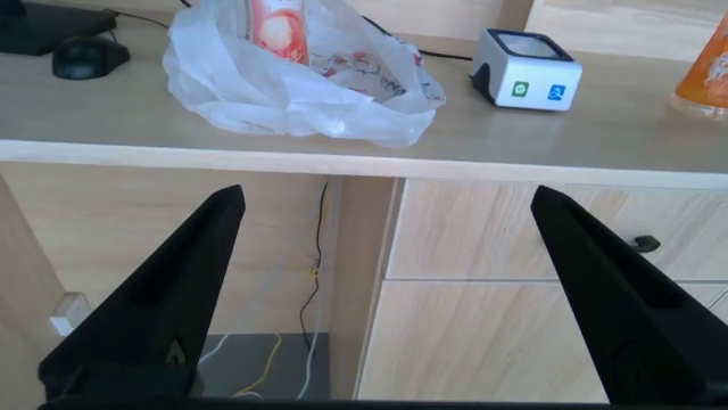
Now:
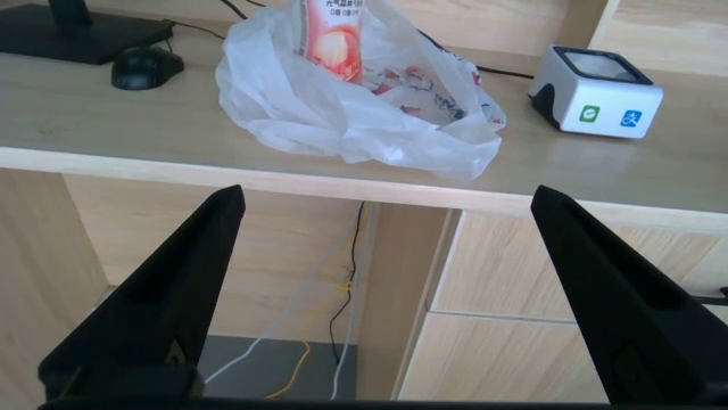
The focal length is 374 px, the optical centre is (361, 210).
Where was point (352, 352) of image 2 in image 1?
[323, 340]
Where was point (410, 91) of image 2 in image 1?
[357, 75]
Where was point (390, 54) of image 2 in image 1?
[338, 40]
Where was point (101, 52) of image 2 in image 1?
[40, 43]
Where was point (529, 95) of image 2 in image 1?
[469, 75]
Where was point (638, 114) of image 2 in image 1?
[562, 88]
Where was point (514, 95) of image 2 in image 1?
[456, 76]
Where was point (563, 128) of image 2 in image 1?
[498, 103]
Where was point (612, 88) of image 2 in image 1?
[538, 64]
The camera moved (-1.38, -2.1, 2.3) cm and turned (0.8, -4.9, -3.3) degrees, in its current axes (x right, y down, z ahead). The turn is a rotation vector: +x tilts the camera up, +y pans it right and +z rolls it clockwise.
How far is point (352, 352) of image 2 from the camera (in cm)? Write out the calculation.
In image 1: (323, 340)
Lens distortion: small
Without the rotation = (323, 340) rotated by (-0.8, 4.9, 3.3) degrees = (347, 344)
Parallax in y = 344 - 352 = -8 px, too small to triangulate
Depth by eye ≈ 116.4 cm
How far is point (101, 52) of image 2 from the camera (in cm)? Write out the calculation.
In image 1: (40, 43)
Lens distortion: small
Without the rotation = (40, 43) rotated by (-0.8, 4.9, 3.3) degrees = (103, 44)
Parallax in y = 44 - 52 = -8 px, too small to triangulate
Depth by eye ≈ 46.5 cm
